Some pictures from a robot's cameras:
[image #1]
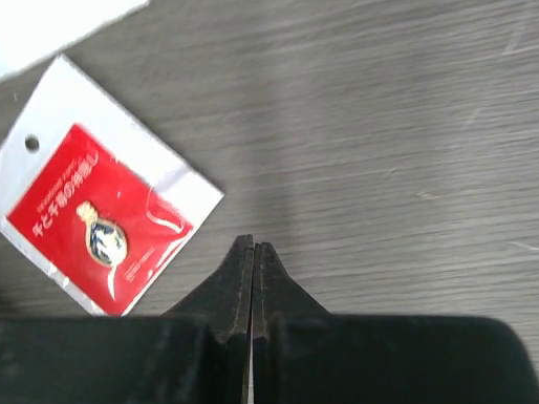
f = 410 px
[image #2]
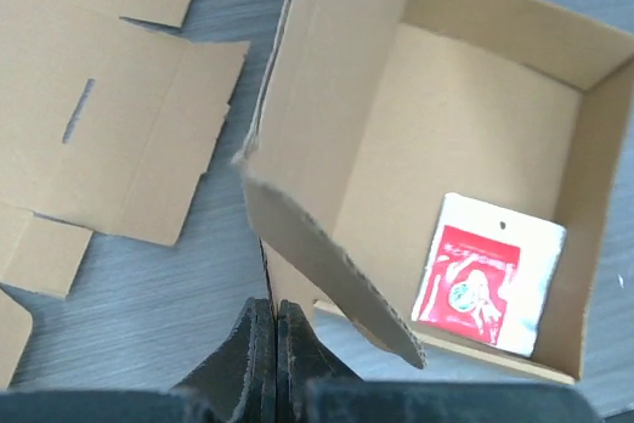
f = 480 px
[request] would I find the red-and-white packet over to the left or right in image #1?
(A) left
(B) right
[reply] (A) left
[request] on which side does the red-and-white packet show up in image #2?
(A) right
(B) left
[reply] (A) right
